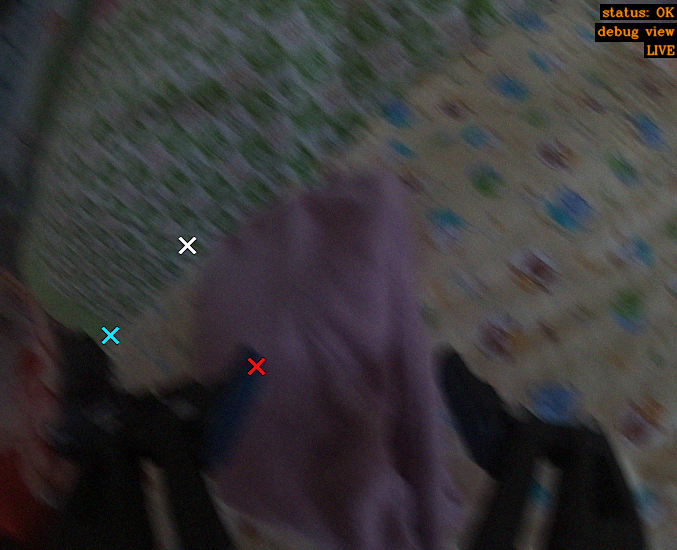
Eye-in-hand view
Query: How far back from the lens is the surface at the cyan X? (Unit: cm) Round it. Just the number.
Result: 61
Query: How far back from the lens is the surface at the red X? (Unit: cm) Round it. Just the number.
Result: 11
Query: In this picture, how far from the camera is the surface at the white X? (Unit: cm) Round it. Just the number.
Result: 43
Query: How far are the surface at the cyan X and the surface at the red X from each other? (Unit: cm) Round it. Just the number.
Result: 81
